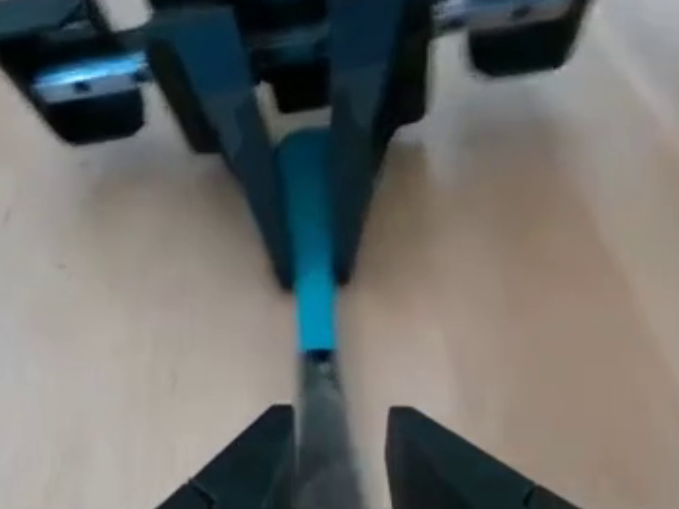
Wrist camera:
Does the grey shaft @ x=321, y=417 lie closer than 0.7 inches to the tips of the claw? no
